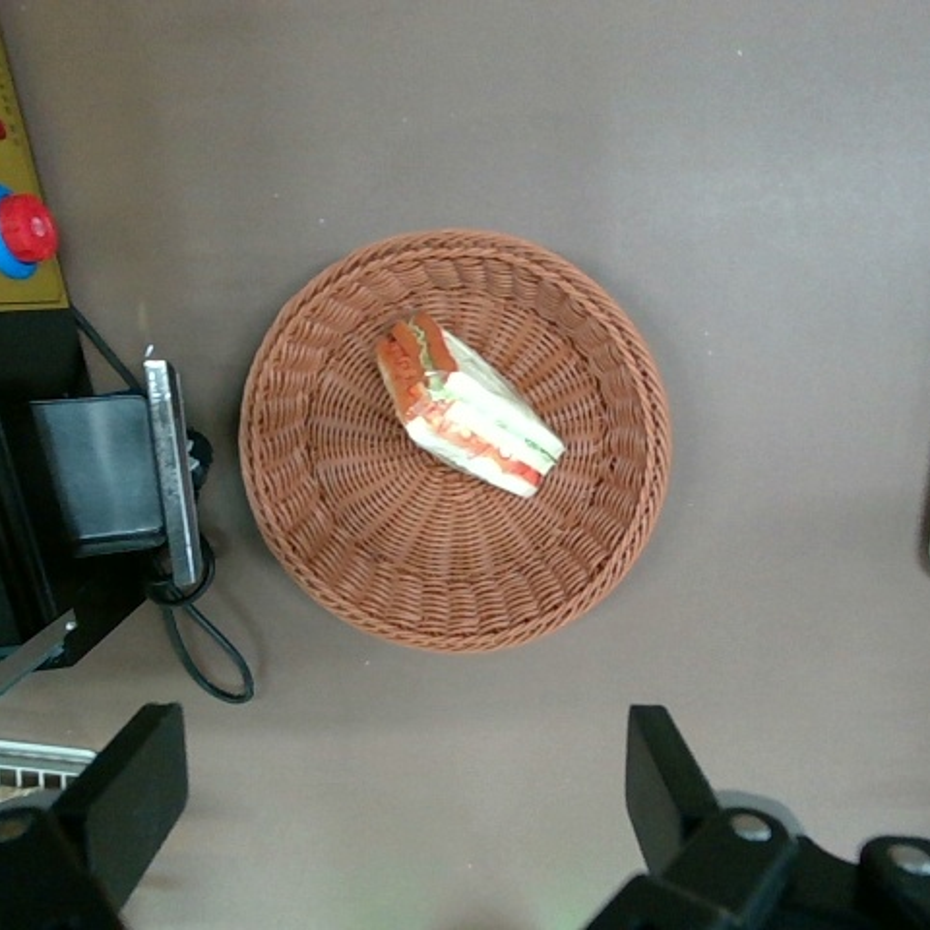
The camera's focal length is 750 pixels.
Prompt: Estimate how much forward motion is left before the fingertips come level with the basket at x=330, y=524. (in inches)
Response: 15.9 inches

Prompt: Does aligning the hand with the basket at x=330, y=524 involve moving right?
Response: no

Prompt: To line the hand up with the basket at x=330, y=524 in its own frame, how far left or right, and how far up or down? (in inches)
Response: 3.5 inches to the left, 2.0 inches down

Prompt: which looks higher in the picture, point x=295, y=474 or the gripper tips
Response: point x=295, y=474

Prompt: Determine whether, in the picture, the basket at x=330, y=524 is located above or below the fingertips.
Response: above

